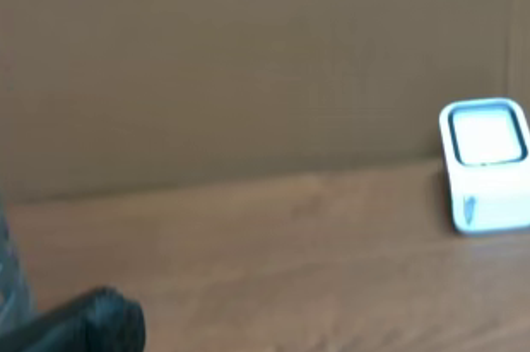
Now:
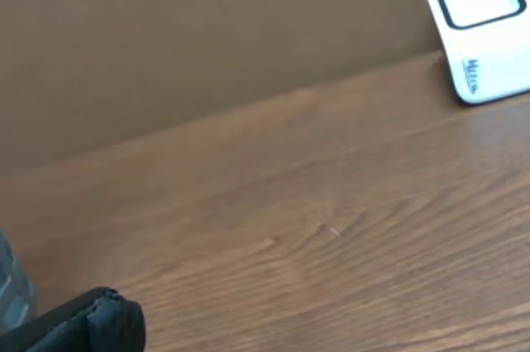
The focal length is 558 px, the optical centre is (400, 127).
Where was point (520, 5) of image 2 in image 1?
[522, 152]
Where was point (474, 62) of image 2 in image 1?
[473, 198]
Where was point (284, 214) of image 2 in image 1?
[287, 320]
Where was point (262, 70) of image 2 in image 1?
[275, 149]
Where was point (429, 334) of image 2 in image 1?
out of view
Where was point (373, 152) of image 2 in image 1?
[372, 267]
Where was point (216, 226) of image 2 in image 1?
[222, 319]
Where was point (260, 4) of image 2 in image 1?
[285, 93]
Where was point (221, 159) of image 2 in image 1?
[229, 240]
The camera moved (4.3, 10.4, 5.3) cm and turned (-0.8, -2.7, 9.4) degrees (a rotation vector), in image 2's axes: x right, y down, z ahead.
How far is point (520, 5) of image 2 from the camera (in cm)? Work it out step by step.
In image 1: (522, 152)
Lens distortion: small
Corrected for the turn = (522, 152) rotated by (0.8, 2.7, -9.4) degrees = (552, 122)
Parallax in y = 122 - 5 = 117 px
Pixels from centre = 122 - 127 = -5 px
Depth = (focal length * move down - pixels from centre * move ahead) / parallax = (558 * 10.4 - (-5) * 5.3) / 117 = (5803.2 - (-26.5)) / 117 = 5829.7 / 117 = 49.8 cm
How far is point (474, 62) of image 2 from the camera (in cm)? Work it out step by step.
In image 1: (473, 198)
Lens distortion: small
Corrected for the turn = (473, 198) rotated by (0.8, 2.7, -9.4) degrees = (510, 176)
Parallax in y = 176 - 62 = 114 px
Pixels from centre = 176 - 127 = 49 px
Depth = (focal length * move down - pixels from centre * move ahead) / parallax = (558 * 10.4 - 49 * 5.3) / 114 = (5803.2 - 259.7) / 114 = 5543.5 / 114 = 48.6 cm
